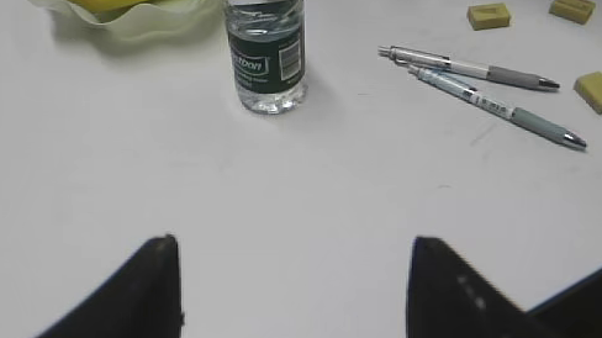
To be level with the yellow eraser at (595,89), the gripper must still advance 35.3 centimeters.
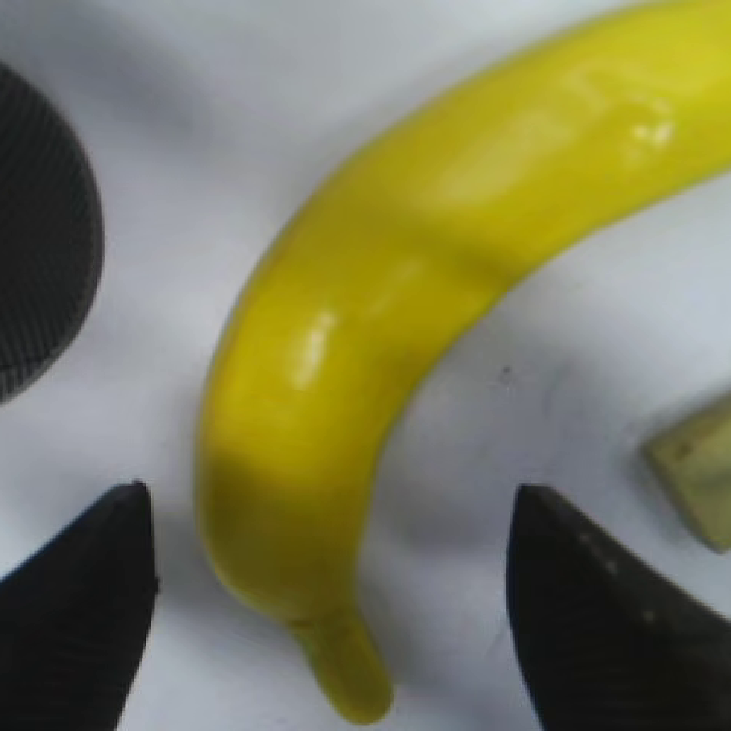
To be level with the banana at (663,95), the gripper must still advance 3.8 centimeters.
